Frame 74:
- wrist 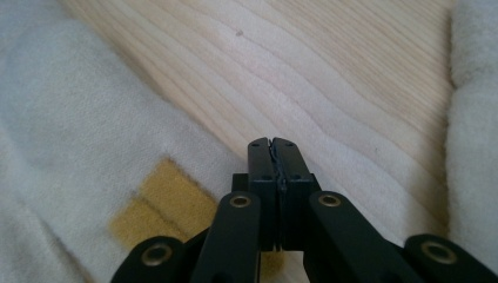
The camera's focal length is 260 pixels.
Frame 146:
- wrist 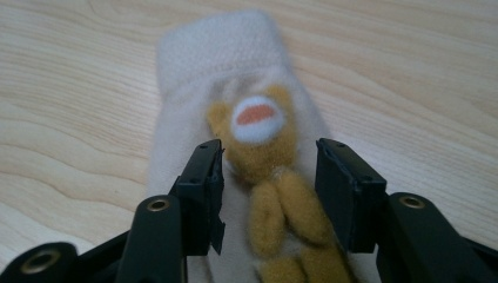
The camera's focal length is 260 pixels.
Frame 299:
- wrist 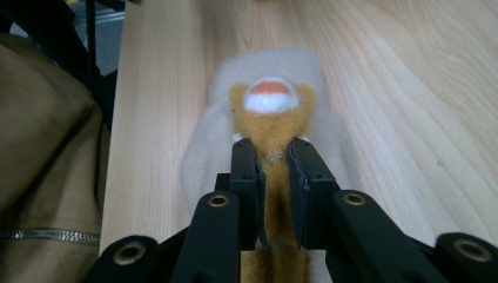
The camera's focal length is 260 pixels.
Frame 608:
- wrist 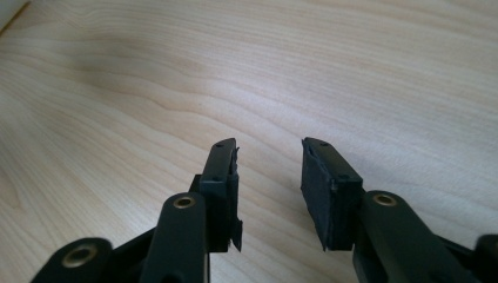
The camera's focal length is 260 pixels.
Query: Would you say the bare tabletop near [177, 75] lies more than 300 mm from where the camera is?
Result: No.
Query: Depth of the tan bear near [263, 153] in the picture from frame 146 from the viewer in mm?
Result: Maybe 104 mm.
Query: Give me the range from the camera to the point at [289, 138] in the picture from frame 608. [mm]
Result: Roughly 138 mm from the viewpoint.
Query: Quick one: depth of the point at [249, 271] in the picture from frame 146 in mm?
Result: Roughly 101 mm from the viewpoint.
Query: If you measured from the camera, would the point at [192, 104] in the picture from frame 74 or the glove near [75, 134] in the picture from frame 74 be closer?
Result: Going with the glove near [75, 134] in the picture from frame 74.
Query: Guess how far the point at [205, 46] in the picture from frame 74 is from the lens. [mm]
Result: About 135 mm from the camera.
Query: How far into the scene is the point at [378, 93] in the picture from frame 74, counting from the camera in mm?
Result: The depth is 126 mm.
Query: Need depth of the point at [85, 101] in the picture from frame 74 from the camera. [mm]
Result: 102 mm or so.
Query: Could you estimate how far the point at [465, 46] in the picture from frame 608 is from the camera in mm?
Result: Its depth is about 130 mm.
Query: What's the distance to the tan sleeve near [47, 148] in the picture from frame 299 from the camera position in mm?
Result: The depth is 207 mm.
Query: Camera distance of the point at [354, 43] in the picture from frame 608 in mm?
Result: Approximately 149 mm.
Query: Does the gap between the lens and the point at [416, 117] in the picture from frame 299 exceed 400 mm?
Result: No.
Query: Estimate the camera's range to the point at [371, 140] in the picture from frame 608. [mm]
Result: Estimated at 126 mm.
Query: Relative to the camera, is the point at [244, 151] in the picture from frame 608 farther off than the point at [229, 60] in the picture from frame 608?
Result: No.
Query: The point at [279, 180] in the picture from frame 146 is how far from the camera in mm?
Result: That's 98 mm.
